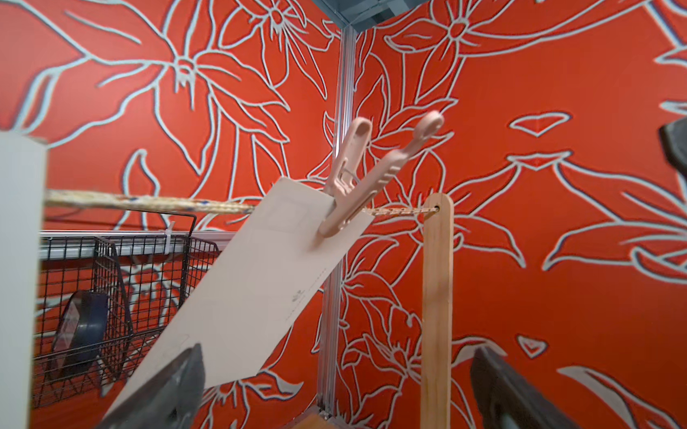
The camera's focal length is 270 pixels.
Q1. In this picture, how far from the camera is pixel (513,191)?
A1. 0.51 m.

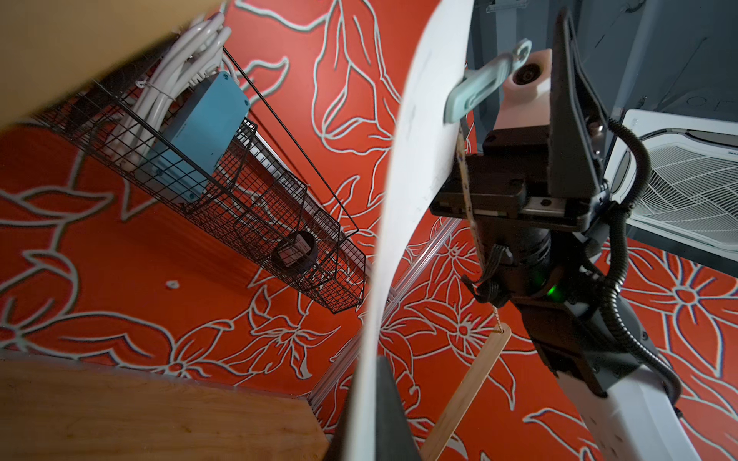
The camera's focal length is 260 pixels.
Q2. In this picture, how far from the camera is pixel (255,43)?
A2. 0.38 m.

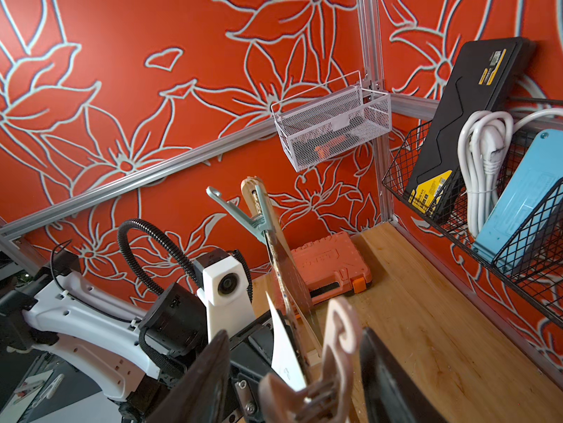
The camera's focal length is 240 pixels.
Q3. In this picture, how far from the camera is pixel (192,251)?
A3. 0.78 m.

